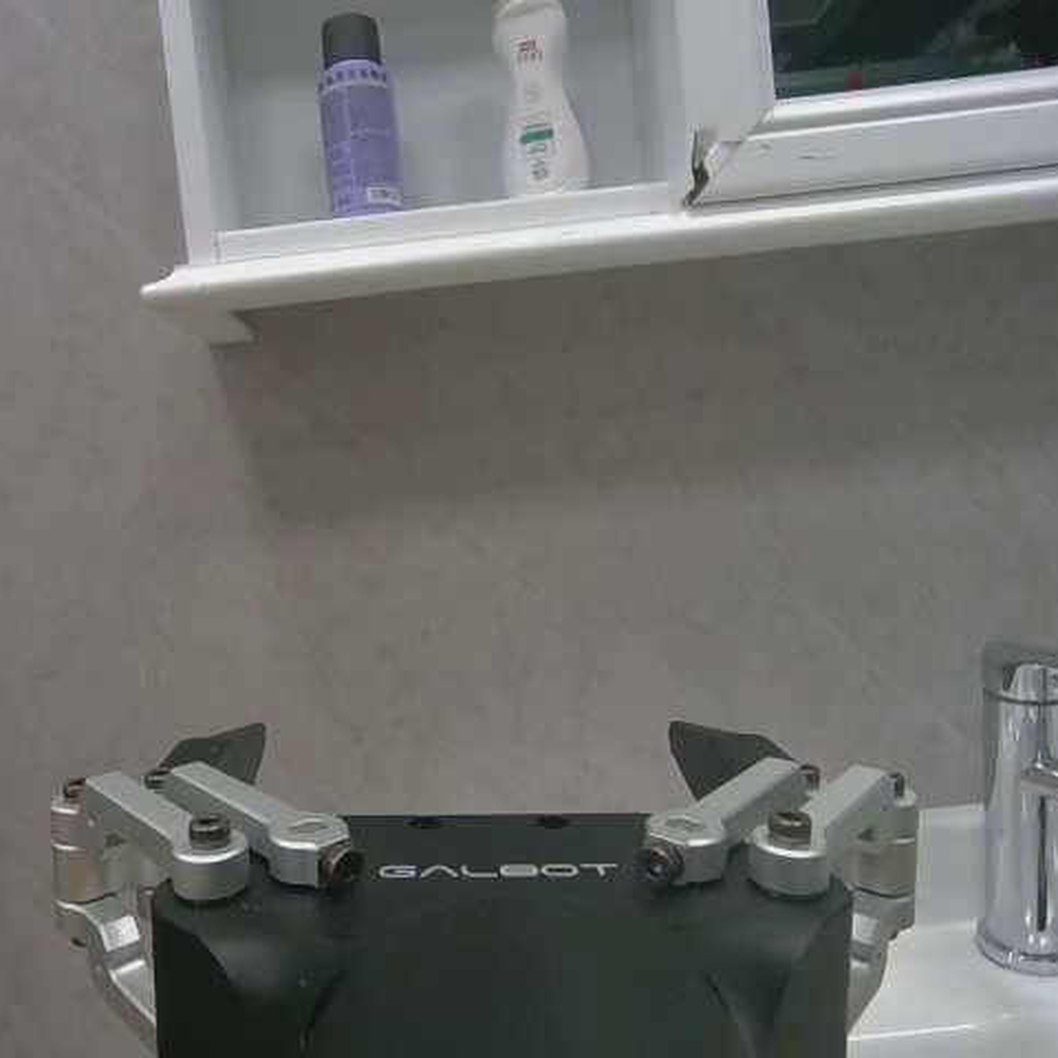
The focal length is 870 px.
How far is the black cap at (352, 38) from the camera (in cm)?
50.6
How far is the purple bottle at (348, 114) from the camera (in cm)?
53.4
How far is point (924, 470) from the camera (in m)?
0.584
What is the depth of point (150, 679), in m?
0.610
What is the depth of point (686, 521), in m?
0.590
